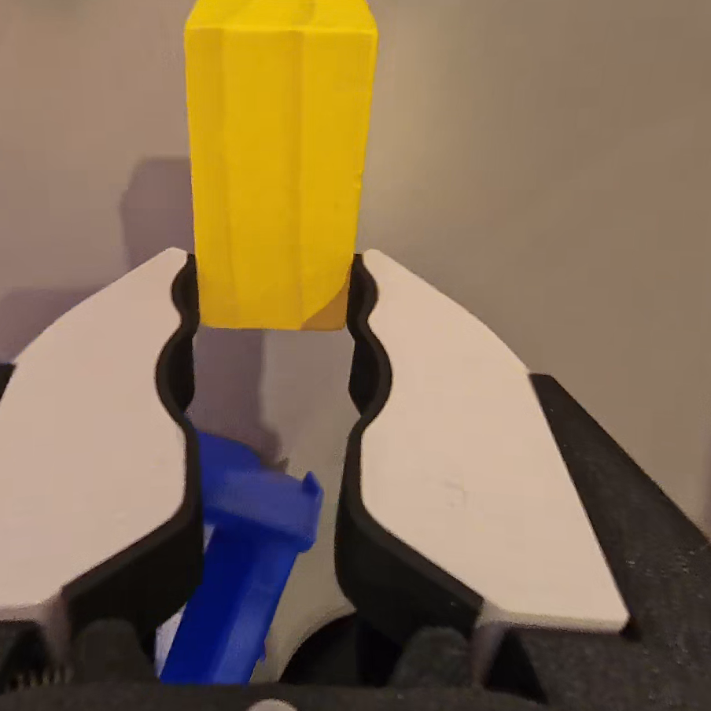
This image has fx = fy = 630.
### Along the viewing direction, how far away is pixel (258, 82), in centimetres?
9.7cm

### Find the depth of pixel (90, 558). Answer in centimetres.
6.6cm

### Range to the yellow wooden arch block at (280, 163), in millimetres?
106mm

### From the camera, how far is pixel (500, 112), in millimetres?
258mm

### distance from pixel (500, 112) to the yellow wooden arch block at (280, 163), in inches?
7.1in

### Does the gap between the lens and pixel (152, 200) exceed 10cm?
yes

